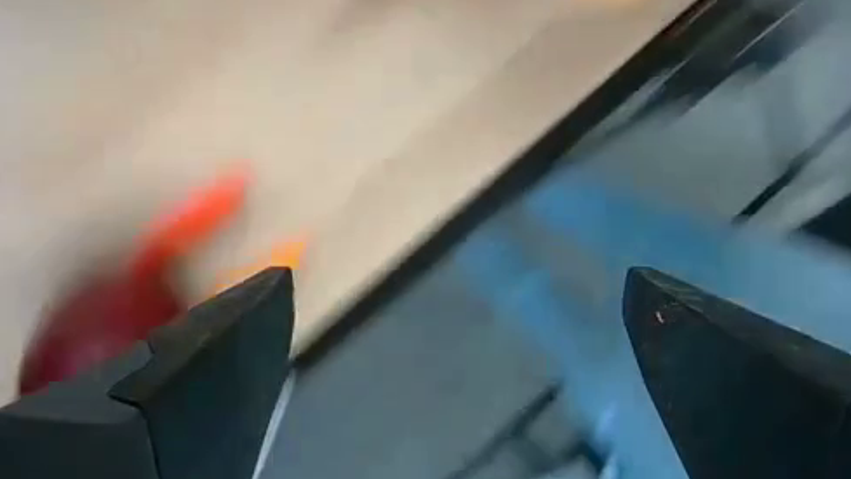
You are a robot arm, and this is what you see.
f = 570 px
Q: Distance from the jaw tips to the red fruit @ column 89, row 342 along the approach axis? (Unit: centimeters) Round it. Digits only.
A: 10
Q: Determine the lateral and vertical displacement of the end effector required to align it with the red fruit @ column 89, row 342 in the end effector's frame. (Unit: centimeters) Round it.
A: left by 14; down by 8
